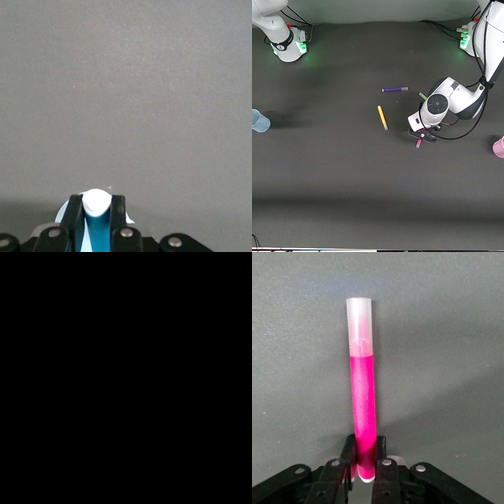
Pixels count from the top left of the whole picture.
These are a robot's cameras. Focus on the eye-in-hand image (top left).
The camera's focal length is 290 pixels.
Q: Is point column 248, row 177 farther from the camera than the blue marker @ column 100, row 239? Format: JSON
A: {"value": true}
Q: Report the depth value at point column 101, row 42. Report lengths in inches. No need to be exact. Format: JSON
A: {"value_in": 12}
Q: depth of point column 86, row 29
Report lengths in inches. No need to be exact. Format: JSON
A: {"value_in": 12}
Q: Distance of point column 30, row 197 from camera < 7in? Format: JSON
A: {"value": false}
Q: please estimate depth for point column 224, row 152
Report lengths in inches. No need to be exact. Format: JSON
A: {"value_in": 13}
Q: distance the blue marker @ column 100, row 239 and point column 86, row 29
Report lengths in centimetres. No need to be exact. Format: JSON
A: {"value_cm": 23}
